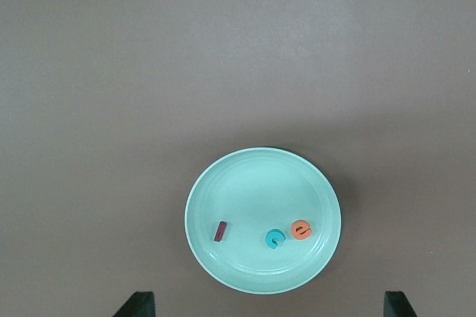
fingertip distance (the green plate seen at (259, 189)) = 13.3 in
